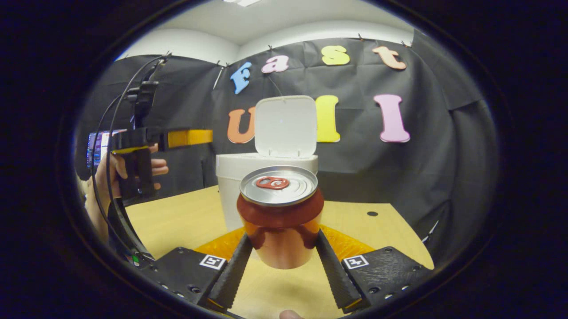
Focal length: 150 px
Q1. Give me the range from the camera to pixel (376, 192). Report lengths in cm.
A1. 61.8 centimeters.

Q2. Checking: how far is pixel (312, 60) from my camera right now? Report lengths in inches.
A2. 27.7 inches.

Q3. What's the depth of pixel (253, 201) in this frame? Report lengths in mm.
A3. 82 millimeters.

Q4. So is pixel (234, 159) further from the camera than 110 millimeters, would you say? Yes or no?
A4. Yes.

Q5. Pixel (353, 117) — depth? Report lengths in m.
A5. 0.640 meters.

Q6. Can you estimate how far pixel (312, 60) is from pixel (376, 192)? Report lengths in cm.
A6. 103.4 centimeters.

